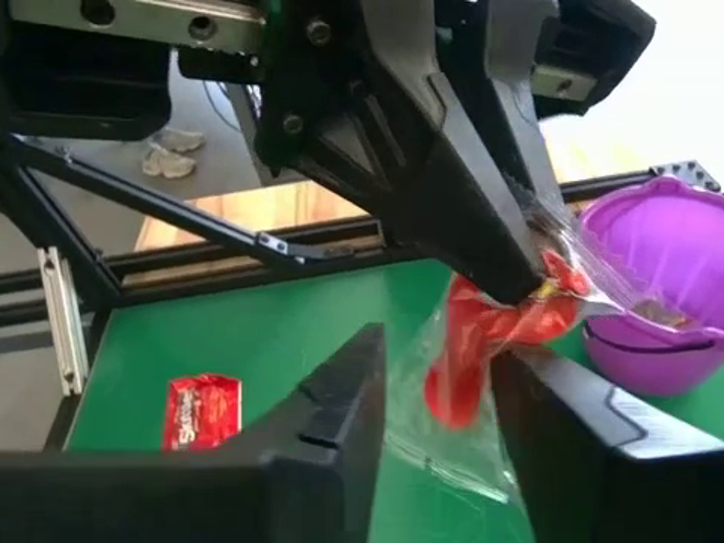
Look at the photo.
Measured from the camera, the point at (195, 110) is 272.1cm away.
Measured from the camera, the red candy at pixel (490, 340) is 10.2cm away.
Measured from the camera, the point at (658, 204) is 41.1cm away.
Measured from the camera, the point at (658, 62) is 242.4cm away.
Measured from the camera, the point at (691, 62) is 239.3cm away.
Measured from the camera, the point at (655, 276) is 45.3cm away.
